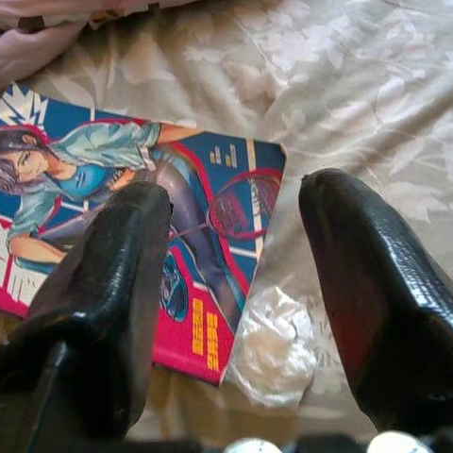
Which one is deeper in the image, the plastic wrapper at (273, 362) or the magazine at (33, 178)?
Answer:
Probably the magazine.
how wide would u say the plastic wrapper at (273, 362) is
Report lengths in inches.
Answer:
1.8 inches
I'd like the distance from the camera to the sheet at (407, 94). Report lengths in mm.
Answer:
299 millimeters.
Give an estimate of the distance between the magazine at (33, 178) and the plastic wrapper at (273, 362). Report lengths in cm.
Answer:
Somewhere around 18.7 centimeters.
